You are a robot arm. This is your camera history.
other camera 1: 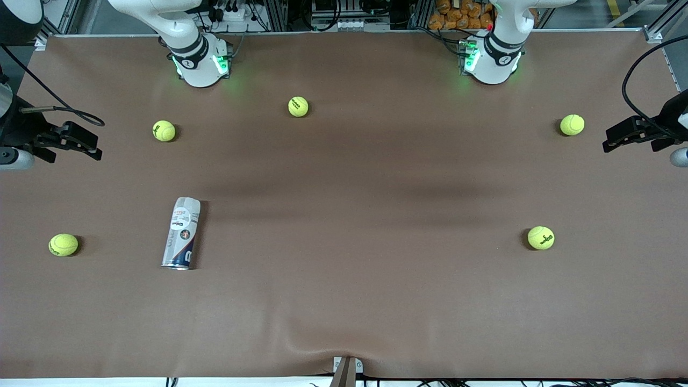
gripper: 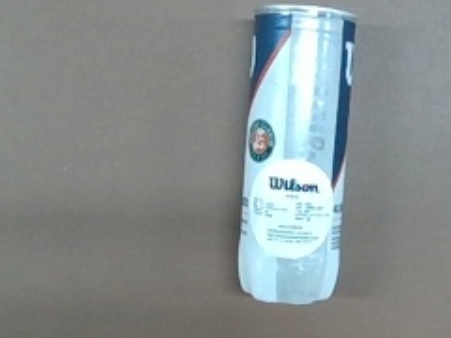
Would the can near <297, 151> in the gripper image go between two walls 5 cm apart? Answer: no
